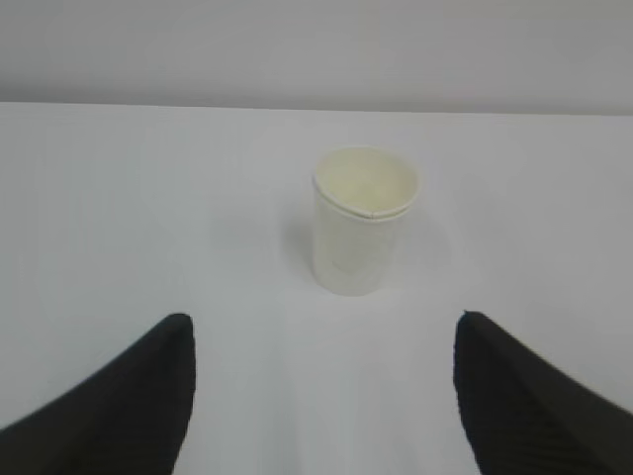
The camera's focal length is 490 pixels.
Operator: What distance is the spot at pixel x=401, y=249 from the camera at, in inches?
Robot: Somewhere near 15.2 inches.
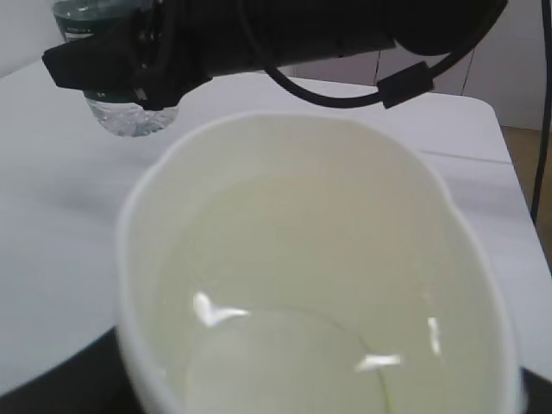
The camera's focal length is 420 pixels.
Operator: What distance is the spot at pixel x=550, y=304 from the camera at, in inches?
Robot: Somewhere near 9.5 inches.
